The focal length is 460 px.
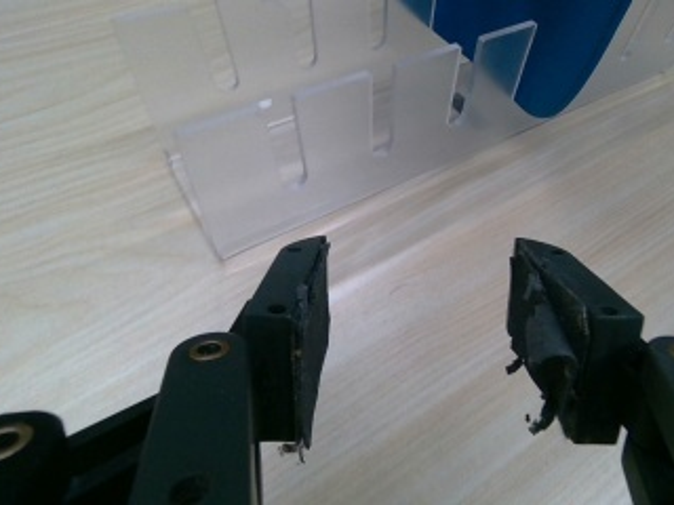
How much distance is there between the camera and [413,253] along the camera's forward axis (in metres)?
0.193

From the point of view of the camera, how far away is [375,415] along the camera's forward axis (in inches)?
6.12

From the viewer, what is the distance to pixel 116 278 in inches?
7.34

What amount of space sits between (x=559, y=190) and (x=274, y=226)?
13.7 centimetres

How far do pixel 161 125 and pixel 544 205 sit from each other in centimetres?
17.7

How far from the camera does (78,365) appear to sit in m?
0.167

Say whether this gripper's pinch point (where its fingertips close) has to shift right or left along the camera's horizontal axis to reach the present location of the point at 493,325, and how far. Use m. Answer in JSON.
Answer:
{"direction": "right", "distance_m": 0.041}

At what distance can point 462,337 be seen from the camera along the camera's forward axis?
17.1 centimetres

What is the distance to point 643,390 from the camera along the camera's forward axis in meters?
0.066

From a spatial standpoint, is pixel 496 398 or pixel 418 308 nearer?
pixel 496 398

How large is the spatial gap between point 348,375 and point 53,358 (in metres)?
0.103

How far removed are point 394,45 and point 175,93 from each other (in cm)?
11.2

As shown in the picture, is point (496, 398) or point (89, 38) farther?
point (89, 38)

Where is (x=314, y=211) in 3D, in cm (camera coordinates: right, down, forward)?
(-0.9, -1.7, 19.5)

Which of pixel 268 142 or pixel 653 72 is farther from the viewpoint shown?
pixel 653 72

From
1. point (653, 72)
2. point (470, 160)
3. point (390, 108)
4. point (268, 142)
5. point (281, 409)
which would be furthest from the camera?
point (653, 72)

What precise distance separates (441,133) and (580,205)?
7.7cm

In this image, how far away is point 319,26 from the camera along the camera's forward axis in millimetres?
205

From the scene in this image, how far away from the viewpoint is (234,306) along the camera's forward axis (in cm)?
17.9

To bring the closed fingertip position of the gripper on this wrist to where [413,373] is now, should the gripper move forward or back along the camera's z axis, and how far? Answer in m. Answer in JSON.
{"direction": "forward", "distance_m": 0.052}

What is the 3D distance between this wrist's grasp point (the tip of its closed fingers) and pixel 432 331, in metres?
0.067

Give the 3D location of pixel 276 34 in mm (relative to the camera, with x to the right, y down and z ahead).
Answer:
(-25, -94, 199)

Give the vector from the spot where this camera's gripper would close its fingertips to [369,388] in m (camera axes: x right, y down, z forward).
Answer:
(-0.009, 0.040, 0.049)

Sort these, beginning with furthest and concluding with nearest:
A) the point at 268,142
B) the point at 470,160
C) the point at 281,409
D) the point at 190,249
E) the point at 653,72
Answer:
the point at 653,72 → the point at 470,160 → the point at 190,249 → the point at 268,142 → the point at 281,409

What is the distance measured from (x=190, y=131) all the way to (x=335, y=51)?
11.2 cm

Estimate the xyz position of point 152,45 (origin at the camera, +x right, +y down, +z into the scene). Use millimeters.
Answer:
(-69, -78, 179)

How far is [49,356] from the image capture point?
0.554 ft
